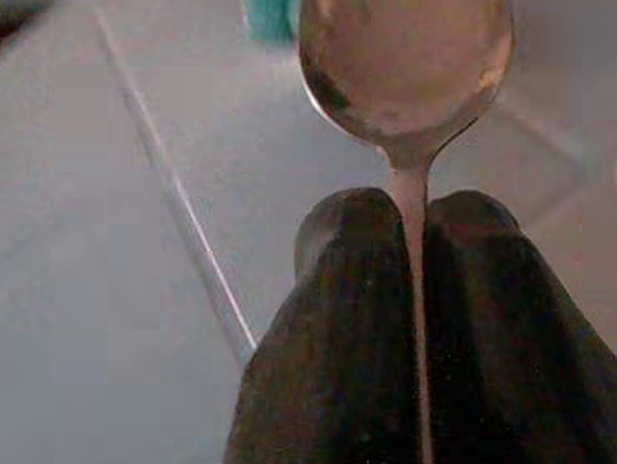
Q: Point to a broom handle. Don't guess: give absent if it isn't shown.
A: absent
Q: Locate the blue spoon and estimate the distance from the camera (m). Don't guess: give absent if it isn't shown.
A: absent
Q: Work out how far the metal spoon seen at (x=405, y=33) is from the camera's viewpoint. Tell me briefly. Don't guess: give absent if it isn't shown.
A: Its depth is about 0.114 m.
